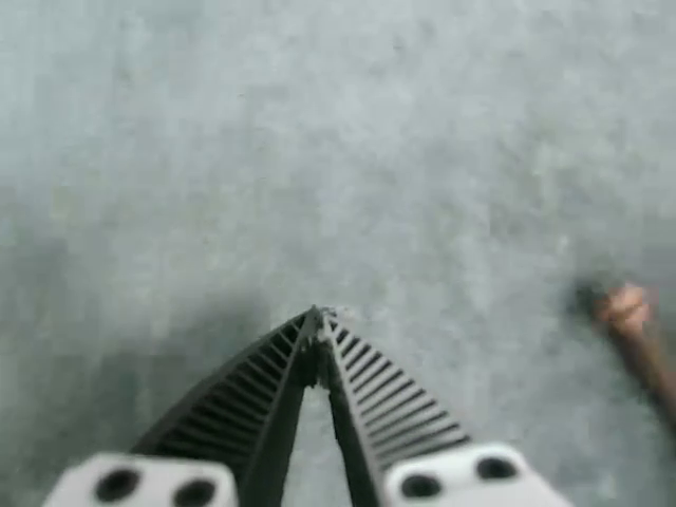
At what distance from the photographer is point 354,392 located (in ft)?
0.323

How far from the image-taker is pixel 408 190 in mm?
184

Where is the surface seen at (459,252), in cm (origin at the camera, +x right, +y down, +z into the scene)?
(4.4, 0.0, 17.2)

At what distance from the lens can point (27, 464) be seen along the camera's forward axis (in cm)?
14.6

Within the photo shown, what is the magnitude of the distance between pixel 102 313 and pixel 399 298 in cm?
10.3

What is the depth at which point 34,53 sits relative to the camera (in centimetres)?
22.2

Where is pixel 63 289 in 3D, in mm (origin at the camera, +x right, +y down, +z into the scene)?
(-97, 13, 171)

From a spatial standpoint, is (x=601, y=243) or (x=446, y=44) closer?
(x=601, y=243)

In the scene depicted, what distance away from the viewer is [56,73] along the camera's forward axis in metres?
0.215

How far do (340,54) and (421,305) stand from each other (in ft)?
0.402

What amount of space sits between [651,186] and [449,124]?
8.0 centimetres

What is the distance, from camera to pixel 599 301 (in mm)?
163

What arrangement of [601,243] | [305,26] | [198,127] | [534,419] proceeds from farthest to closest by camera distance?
[305,26] > [198,127] > [601,243] > [534,419]

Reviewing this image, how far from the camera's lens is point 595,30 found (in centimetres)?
21.7

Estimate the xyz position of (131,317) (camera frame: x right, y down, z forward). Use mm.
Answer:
(-71, 22, 165)

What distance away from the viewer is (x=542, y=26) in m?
0.219

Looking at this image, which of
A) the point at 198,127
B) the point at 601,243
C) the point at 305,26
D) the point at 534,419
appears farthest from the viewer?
the point at 305,26

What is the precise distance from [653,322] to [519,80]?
4.38 inches

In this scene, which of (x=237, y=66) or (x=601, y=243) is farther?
(x=237, y=66)

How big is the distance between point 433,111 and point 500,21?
0.206 feet

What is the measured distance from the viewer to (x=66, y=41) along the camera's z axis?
0.224m

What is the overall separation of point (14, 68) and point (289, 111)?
13.1 cm

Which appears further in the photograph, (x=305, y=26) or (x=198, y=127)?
(x=305, y=26)
